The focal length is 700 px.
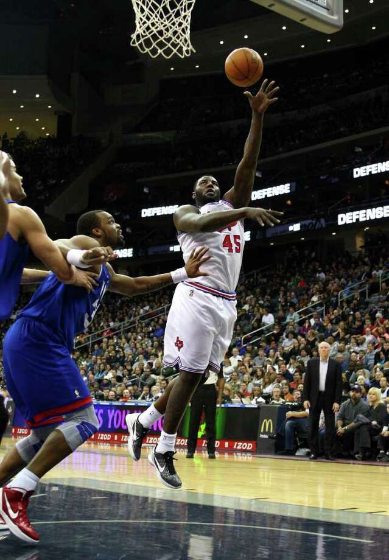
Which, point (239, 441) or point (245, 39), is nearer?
point (239, 441)

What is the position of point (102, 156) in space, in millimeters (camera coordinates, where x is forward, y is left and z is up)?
(36781, 4832, 6481)

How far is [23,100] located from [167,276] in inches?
1342

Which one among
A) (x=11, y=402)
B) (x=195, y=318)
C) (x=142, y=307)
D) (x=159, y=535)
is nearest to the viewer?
(x=159, y=535)

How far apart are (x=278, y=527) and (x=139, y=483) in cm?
283

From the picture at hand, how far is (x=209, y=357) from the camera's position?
218 inches

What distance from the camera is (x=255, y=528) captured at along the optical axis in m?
4.23

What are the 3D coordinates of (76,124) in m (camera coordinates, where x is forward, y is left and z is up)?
(38.34, 6.47, 8.52)

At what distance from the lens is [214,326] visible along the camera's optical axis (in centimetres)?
545

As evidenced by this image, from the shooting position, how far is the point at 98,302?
4.43m

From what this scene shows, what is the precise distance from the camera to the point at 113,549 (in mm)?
3453

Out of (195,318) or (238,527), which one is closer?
(238,527)

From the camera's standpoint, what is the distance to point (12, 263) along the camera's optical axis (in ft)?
12.5

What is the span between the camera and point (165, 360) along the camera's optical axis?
5547 millimetres

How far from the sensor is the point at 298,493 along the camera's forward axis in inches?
251

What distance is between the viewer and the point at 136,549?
3490mm

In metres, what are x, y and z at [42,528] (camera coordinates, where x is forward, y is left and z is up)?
(4.04, 0.88, -1.43)

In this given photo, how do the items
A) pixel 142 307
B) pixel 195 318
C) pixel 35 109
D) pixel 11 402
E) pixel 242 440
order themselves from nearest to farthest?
pixel 195 318 → pixel 242 440 → pixel 11 402 → pixel 142 307 → pixel 35 109

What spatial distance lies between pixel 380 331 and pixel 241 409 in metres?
4.79

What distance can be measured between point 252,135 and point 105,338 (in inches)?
852

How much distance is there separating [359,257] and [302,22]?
18849 mm

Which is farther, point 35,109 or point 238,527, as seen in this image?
point 35,109

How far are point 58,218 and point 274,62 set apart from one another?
43.1 ft
